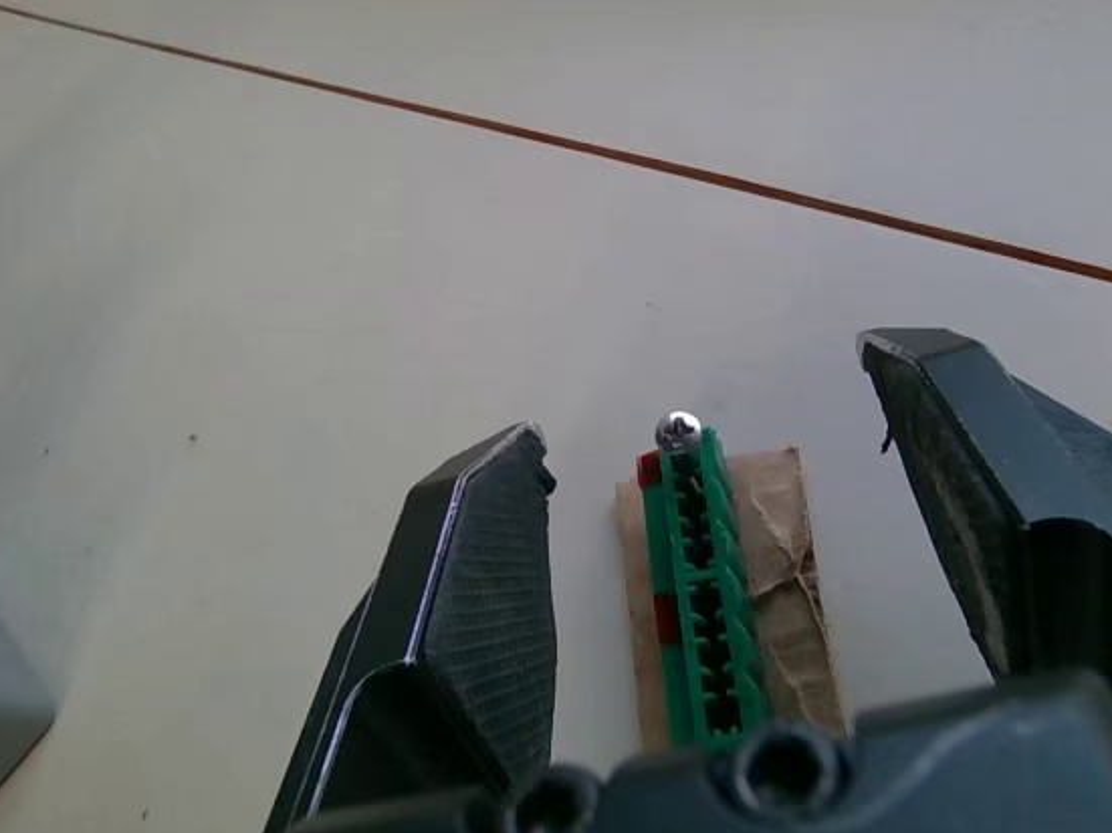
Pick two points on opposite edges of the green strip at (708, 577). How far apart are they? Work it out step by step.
True size ≈ 1.2 cm
Edge pixels: (652, 584), (744, 573)
Apparent size = √((744 − 652)² + (584 − 573)²) = 93 px
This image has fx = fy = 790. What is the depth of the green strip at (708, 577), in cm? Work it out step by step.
Depth = focal length × true size / apparent size = 790 × 1.2 / 93 = 10.2 cm
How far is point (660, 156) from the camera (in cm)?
15.5
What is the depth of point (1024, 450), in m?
0.066
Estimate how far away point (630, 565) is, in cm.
10.9
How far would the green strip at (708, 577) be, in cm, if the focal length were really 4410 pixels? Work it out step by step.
Depth = focal length × true size / apparent size = 4410 × 1.2 / 93 = 56.9 cm
